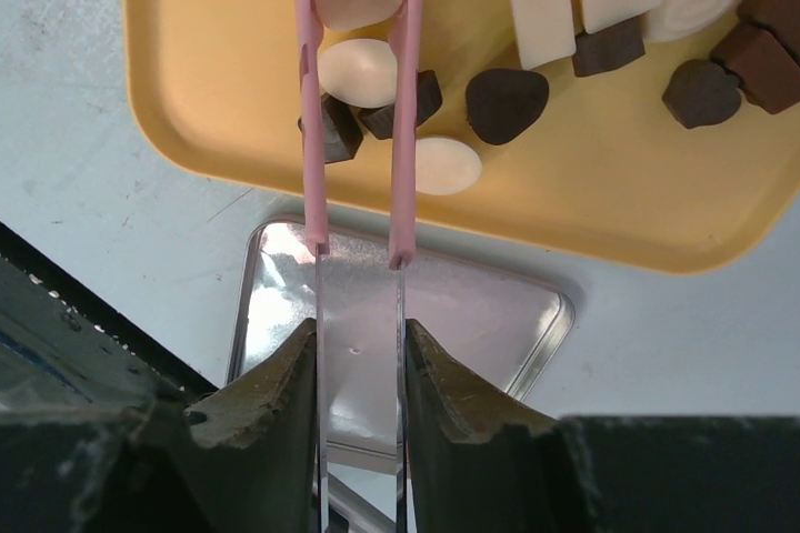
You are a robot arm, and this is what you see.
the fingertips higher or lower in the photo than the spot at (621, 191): lower
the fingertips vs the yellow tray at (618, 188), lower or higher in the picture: lower
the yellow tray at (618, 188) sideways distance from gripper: right 12.7 centimeters
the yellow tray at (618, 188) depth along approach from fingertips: 9.7 centimeters
